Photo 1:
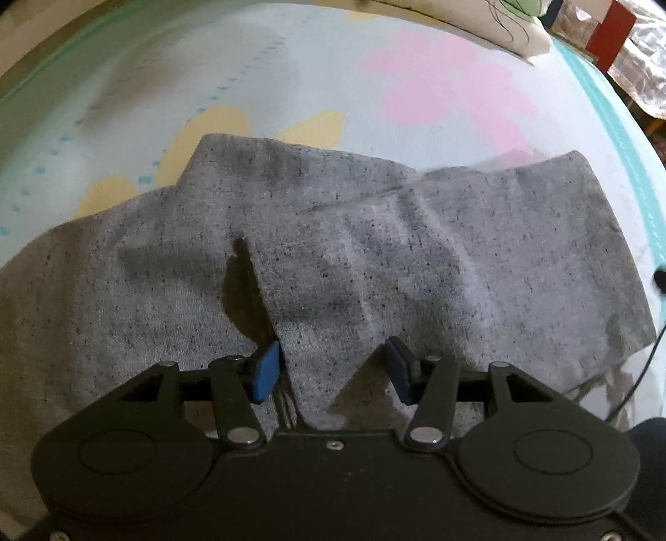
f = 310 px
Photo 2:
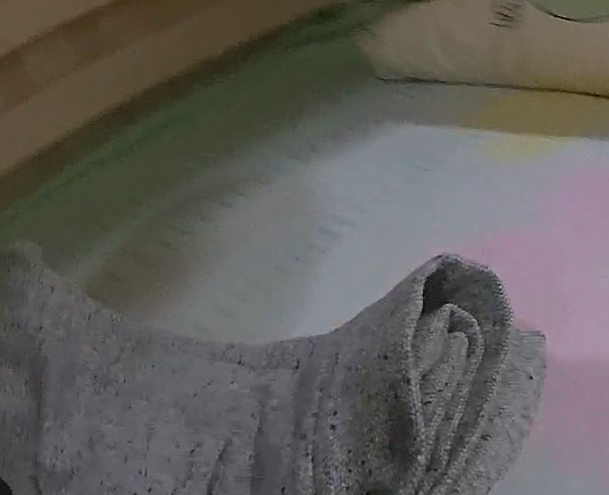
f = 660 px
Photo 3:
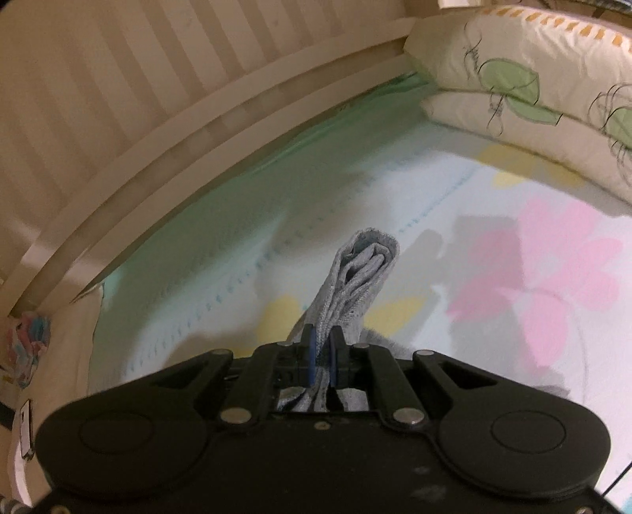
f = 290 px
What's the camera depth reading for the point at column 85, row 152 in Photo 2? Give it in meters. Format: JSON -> {"value_m": 0.933}
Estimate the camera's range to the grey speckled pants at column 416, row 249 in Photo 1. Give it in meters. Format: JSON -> {"value_m": 0.159}
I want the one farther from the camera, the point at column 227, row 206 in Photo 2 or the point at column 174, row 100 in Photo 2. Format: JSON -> {"value": "point at column 174, row 100 in Photo 2"}
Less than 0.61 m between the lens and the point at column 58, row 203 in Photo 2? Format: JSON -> {"value": false}
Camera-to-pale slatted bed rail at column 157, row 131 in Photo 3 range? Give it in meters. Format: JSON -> {"value_m": 0.646}
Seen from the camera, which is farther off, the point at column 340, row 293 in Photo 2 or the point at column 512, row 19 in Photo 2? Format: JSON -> {"value": "point at column 512, row 19 in Photo 2"}
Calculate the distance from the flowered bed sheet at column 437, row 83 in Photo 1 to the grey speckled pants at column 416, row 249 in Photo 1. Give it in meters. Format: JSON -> {"value_m": 0.254}
